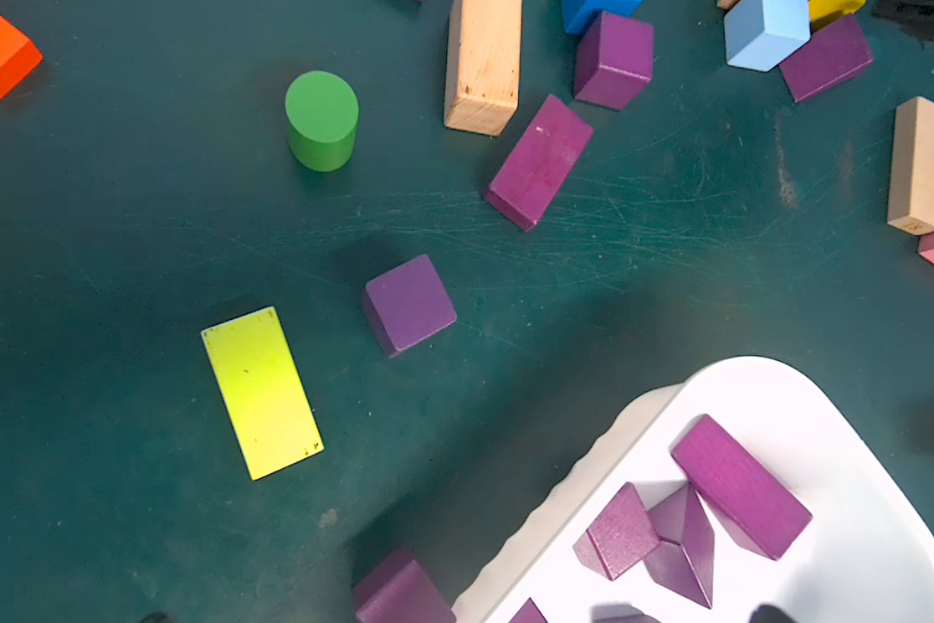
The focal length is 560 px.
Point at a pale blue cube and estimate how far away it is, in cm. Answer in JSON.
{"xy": [767, 22], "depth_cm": 29.6}
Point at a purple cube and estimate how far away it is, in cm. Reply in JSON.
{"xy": [533, 172], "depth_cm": 26.8}
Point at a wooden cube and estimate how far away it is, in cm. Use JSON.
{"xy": [483, 28], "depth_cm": 25.5}
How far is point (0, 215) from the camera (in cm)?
22.3
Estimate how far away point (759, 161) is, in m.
0.321
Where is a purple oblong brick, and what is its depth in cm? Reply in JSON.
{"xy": [734, 482], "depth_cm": 27.0}
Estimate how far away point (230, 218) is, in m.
0.245
